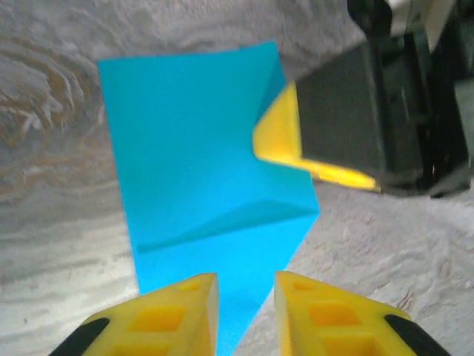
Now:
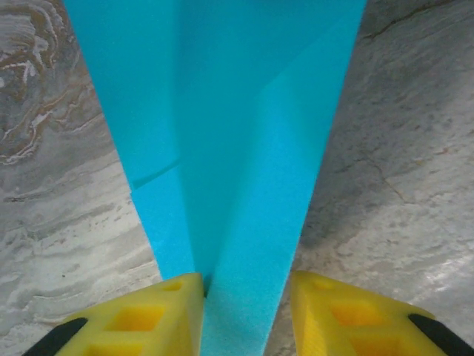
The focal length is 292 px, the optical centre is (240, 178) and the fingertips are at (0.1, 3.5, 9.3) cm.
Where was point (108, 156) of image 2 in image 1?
[103, 220]
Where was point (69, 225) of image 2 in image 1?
[45, 273]
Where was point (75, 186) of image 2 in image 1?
[62, 239]
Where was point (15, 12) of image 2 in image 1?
[30, 64]
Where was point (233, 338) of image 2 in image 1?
out of view
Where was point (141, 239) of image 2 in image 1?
[120, 290]
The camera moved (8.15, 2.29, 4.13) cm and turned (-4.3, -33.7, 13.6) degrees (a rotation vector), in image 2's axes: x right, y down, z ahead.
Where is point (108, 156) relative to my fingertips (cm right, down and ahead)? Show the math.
In image 1: (103, 220)
Lens distortion: small
Corrected for the turn = (103, 220) rotated by (4.3, 33.7, -13.6) degrees = (293, 204)
Shift in x = 293 - 108 = 185 px
Pixels from centre = 293 - 240 = 53 px
Depth = (focal length * move right - pixels from centre * move ahead) / shift = (292 * 8.15 - 53 * 4.13) / 185 = (2379.8 - 218.89) / 185 = 2160.91 / 185 = 11.7 cm
Right of the camera = (x - centre x) * depth / focal length = (108 - 240) * 11.7 / 292 = -5.3 cm
Down from the camera = (y - centre y) * depth / focal length = (156 - 178) * 11.7 / 292 = -0.9 cm
From the fingertips = (right, down, depth) - fingertips = (-5.3, -0.9, 11.7) - (0.1, 3.5, 9.3) = (-5.4, -4.4, 2.4) cm
Between the fingers? no
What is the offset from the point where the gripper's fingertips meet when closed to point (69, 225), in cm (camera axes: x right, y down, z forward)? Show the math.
In image 1: (45, 273)
Lens distortion: small
Corrected for the turn = (45, 273) rotated by (4.3, 33.7, -13.6) degrees = (260, 254)
Shift in x = 260 - 69 = 191 px
Pixels from centre = 260 - 240 = 20 px
Depth = (focal length * move right - pixels from centre * move ahead) / shift = (292 * 8.15 - 20 * 4.13) / 191 = (2379.8 - 82.6) / 191 = 2297.2 / 191 = 12.0 cm
Right of the camera = (x - centre x) * depth / focal length = (69 - 240) * 12.0 / 292 = -7.0 cm
Down from the camera = (y - centre y) * depth / focal length = (225 - 178) * 12.0 / 292 = 1.9 cm
From the fingertips = (right, down, depth) - fingertips = (-7.0, 1.9, 12.0) - (0.1, 3.5, 9.3) = (-7.1, -1.6, 2.7) cm
Between the fingers? no
